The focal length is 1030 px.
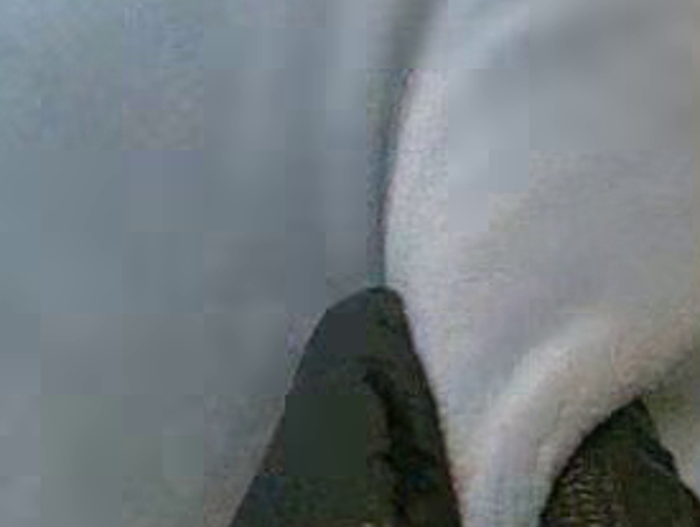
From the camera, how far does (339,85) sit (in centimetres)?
11.0

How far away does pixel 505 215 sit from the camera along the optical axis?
0.274 feet

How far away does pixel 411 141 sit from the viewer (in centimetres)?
9.8

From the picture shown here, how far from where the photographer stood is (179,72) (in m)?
0.11

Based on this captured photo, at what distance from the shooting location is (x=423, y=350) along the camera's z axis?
78 mm

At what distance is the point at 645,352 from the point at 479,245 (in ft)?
0.05

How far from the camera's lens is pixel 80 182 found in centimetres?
10.9

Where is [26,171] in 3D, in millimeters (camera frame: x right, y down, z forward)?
(-33, -9, 108)

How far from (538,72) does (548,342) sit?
3.2cm

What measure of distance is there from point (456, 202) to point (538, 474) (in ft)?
0.09

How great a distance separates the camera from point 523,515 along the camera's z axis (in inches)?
2.69

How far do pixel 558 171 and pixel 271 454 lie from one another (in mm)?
33

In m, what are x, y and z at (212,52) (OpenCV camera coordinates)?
(-0.015, -0.022, 0.112)

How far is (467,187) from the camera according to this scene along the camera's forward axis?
8.8 centimetres

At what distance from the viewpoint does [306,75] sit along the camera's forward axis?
0.11 m

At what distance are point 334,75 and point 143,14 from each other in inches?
0.85

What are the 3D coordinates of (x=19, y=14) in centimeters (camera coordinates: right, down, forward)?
(-3.5, -2.6, 11.1)
